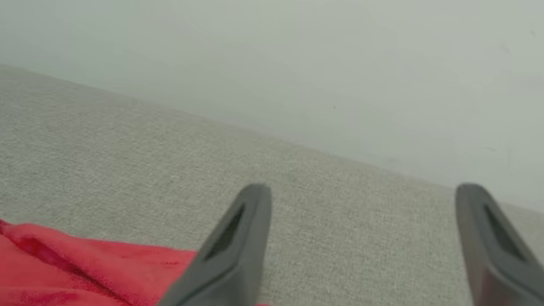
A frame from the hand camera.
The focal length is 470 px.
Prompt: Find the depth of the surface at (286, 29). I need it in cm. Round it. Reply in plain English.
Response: Relative to the camera, the surface at (286, 29) sits at a depth of 61 cm.

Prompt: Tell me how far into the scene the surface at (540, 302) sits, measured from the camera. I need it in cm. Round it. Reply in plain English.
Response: Looking through the camera, the surface at (540, 302) is about 7 cm away.

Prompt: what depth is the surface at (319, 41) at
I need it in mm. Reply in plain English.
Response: From the viewpoint of this photo, the surface at (319, 41) is 599 mm away.

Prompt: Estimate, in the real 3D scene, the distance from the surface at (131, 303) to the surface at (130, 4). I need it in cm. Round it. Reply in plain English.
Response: As the crow flies, the surface at (131, 303) to the surface at (130, 4) is 54 cm.

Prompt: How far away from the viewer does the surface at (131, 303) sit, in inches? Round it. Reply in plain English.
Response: The surface at (131, 303) has a depth from the camera of 9 in.

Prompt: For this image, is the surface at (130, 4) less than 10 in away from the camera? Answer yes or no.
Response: no

